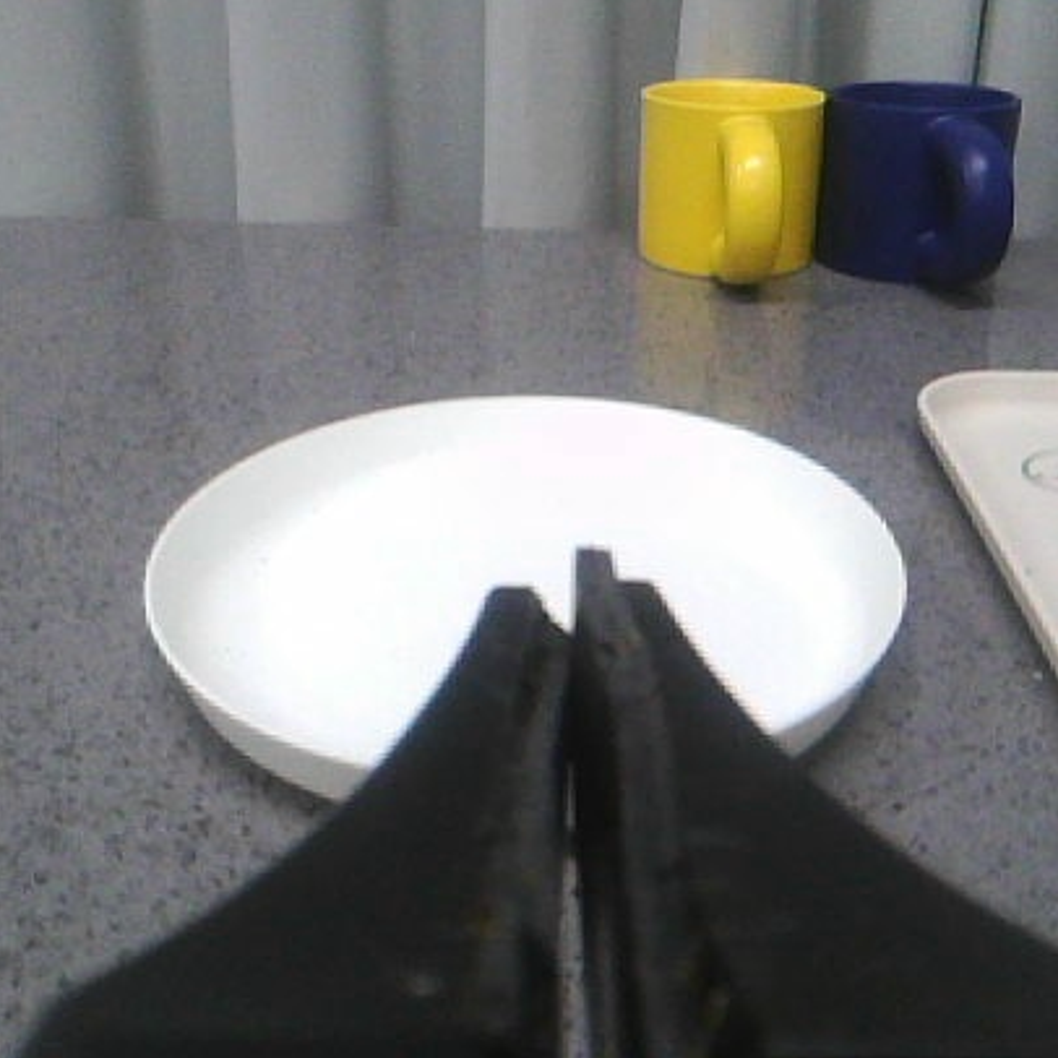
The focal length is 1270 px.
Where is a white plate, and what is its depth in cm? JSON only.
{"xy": [514, 553], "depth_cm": 35.6}
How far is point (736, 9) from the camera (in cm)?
64.1
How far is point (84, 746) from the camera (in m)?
0.275
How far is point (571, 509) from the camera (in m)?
0.381
